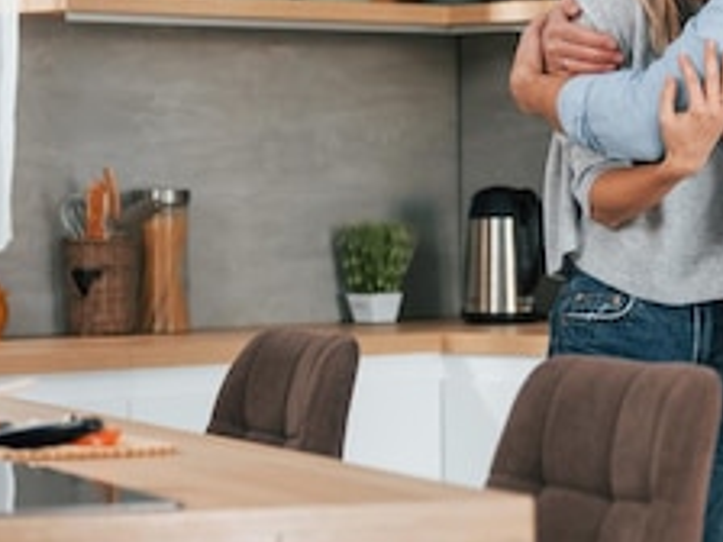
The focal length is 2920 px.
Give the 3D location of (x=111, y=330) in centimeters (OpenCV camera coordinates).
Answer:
(-45, 11, 538)

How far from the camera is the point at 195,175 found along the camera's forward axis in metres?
5.70

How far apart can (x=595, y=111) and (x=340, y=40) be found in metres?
2.60

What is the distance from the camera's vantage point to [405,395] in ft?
17.5

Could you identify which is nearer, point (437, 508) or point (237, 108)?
point (437, 508)

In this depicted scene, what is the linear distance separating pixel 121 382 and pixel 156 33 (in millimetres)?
936

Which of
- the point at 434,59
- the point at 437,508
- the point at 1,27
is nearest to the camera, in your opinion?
the point at 437,508

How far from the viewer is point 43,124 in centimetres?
547

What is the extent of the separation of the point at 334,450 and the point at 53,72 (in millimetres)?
2202

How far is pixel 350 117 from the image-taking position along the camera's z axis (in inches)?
234

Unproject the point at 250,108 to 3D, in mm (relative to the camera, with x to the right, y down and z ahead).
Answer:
(-219, -321, 5778)

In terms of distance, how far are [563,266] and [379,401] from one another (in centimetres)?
158

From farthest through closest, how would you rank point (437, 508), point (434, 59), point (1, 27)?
point (434, 59) > point (1, 27) > point (437, 508)

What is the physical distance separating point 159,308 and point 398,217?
76 centimetres

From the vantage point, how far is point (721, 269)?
354 centimetres

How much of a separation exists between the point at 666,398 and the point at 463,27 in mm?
3049

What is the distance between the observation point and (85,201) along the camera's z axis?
5472 mm

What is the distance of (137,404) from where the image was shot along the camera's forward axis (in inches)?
196

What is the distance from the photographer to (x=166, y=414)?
5.01m

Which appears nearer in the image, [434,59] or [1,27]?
[1,27]

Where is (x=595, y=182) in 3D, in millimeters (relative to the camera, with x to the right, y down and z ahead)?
(281, -106, 3504)

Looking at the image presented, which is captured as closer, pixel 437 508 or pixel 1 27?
pixel 437 508

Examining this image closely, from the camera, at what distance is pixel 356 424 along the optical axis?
521cm
